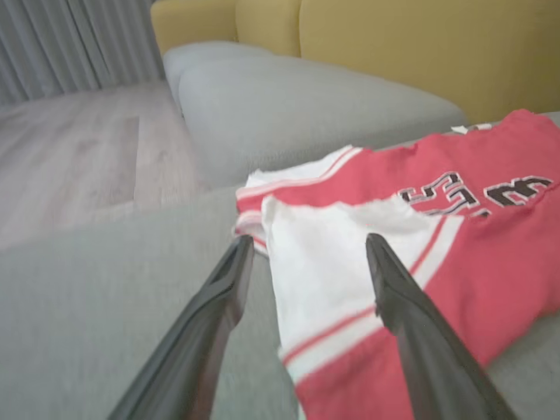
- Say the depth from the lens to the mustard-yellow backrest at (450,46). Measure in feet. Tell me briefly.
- Looks like 2.1ft.
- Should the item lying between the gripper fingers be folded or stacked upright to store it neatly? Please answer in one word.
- Folded
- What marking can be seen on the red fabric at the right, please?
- Black lettering with white outlines
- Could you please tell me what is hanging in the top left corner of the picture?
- A grey curtain
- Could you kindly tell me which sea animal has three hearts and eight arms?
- An octopus
